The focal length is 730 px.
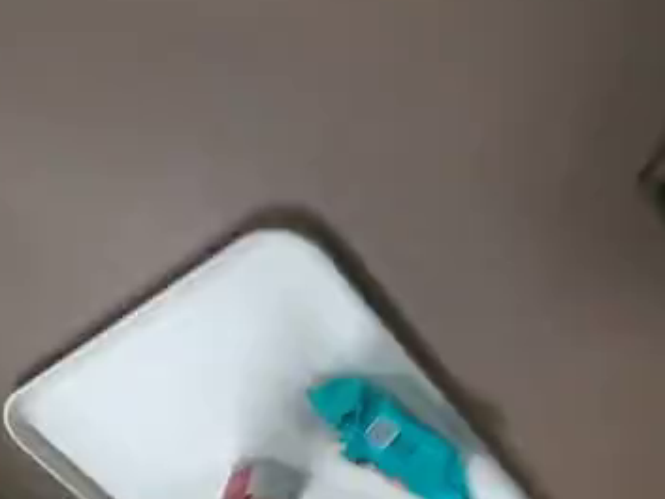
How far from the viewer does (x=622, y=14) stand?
13.47 inches

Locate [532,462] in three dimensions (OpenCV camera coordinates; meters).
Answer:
(0.132, 0.141, 0.470)

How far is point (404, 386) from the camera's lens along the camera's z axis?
0.454 metres

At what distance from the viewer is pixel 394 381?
453 millimetres

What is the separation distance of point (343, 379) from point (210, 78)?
191 millimetres

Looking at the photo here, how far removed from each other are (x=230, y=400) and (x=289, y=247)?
122mm

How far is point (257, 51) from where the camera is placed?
1.214ft

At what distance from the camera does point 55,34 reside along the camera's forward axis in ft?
1.240

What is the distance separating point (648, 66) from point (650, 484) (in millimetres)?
277

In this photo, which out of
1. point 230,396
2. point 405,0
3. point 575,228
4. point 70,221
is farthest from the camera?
point 230,396

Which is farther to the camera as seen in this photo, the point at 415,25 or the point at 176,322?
the point at 176,322

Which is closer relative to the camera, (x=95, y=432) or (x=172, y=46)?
(x=172, y=46)

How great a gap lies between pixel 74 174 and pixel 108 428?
0.607 feet

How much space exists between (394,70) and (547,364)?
0.198 meters

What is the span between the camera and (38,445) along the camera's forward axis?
51.1cm

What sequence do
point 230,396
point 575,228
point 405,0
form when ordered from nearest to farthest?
point 405,0, point 575,228, point 230,396

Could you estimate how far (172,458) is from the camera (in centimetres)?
50.3

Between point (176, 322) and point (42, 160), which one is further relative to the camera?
point (176, 322)

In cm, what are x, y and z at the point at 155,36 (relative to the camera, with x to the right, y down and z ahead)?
(-8.8, -10.5, 37.3)

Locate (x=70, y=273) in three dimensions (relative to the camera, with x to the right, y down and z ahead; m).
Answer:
(-0.157, 0.015, 0.442)

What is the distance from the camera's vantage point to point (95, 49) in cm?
37.9

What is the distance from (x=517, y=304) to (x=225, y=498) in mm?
234

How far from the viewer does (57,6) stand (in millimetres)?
372
